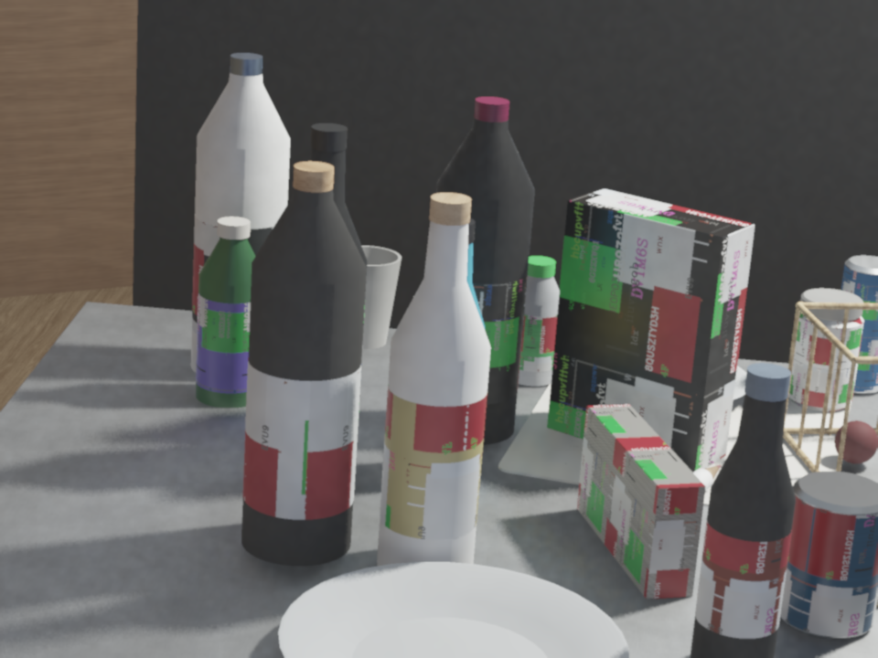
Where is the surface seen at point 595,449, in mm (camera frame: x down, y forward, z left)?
(99, 1635, -130)

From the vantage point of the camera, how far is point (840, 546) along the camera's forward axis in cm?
145.9

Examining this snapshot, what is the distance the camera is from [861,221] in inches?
90.72

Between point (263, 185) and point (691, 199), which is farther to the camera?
point (691, 199)

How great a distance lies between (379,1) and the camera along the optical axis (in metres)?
2.263

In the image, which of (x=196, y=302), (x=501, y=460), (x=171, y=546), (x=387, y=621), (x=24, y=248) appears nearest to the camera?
(x=387, y=621)

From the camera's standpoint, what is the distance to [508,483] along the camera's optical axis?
5.663ft

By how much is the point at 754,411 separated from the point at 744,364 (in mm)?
712

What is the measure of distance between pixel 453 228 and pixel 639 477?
253 millimetres

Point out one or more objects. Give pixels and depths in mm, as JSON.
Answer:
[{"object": "jar", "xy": [824, 349], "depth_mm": 1914}, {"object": "box", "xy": [650, 319], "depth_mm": 1755}]

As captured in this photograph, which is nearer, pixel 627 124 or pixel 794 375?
pixel 794 375

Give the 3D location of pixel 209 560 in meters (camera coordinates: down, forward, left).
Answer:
(0.181, 1.545, 0.179)

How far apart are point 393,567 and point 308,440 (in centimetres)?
11.7

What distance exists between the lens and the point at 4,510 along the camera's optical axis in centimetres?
160.6

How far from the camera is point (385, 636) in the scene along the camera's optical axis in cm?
143.8

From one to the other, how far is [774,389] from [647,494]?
206mm

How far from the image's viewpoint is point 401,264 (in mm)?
2363

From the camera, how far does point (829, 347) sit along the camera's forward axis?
191.2cm
